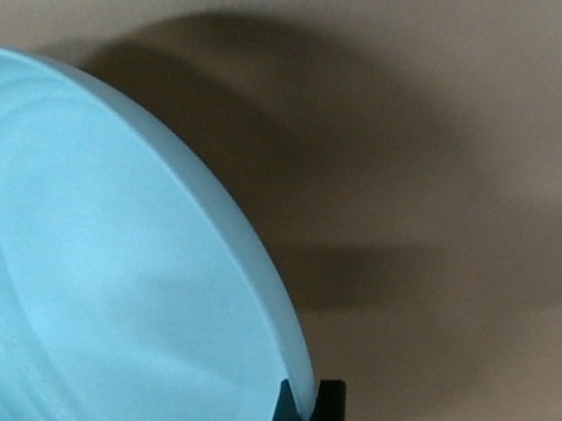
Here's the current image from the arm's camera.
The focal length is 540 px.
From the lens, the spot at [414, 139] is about 18.6cm away.
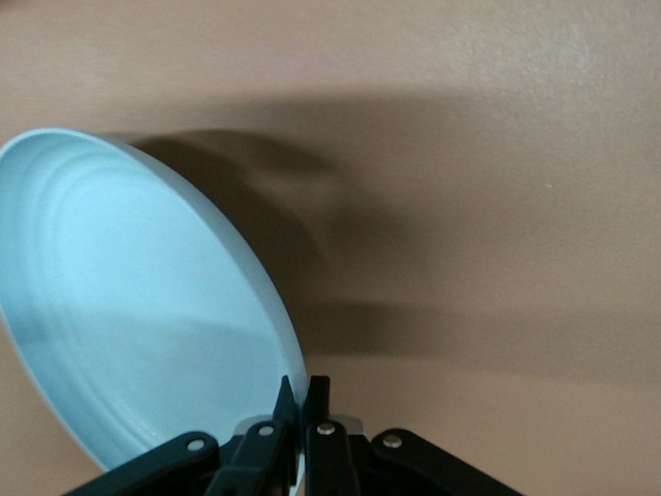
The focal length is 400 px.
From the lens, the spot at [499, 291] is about 17.7cm away.
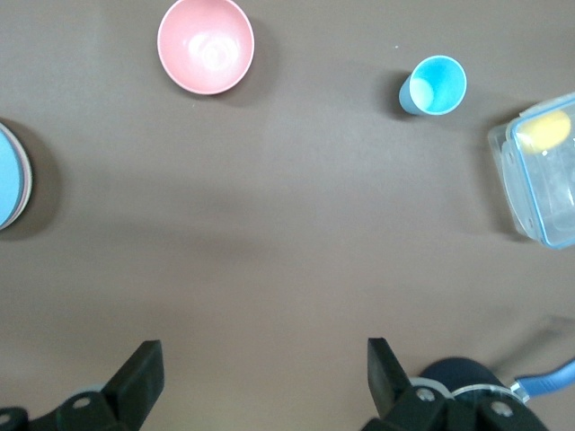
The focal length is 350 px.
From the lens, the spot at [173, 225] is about 57.5cm away.
